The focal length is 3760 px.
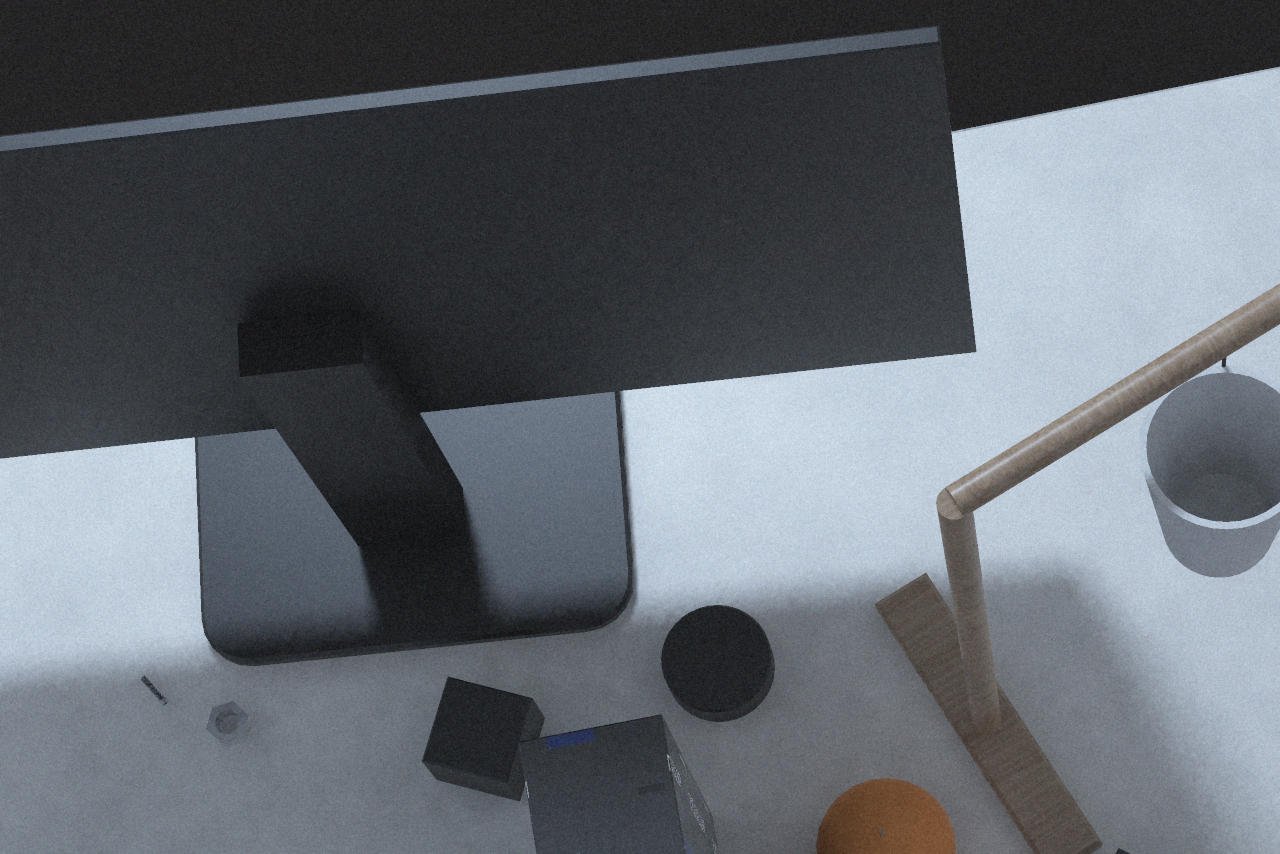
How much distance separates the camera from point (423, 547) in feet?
6.206

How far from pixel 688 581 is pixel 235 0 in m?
0.498

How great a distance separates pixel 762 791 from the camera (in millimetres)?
1842

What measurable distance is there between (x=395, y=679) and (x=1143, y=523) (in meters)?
0.381

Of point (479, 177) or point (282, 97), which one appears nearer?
point (479, 177)

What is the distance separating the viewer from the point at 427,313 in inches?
65.30

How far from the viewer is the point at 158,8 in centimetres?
215.3

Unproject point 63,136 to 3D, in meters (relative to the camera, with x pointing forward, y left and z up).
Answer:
(1.454, 0.223, 0.112)

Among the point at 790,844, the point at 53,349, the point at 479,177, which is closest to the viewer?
the point at 479,177

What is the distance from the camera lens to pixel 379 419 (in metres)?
1.709

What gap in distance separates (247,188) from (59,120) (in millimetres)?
796

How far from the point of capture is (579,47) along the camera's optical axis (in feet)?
7.529

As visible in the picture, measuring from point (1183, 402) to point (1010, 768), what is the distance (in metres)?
0.338

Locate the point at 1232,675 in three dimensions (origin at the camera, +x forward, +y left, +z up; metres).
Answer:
(1.831, -0.289, -0.121)

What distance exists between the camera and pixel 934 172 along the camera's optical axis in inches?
60.80

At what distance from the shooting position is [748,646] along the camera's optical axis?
1.843 m

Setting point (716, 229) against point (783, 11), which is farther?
point (783, 11)
